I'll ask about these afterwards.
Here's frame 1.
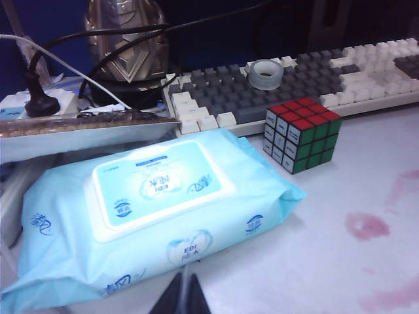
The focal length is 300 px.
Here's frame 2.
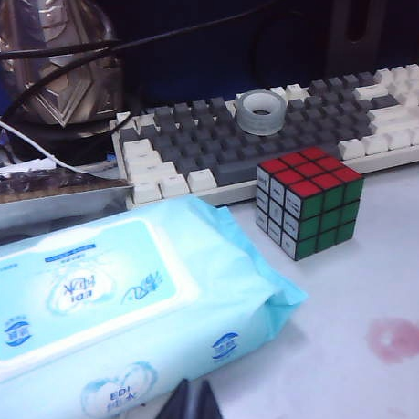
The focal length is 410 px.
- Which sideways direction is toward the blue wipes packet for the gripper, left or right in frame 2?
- Left.
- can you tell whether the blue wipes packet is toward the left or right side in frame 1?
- Left.
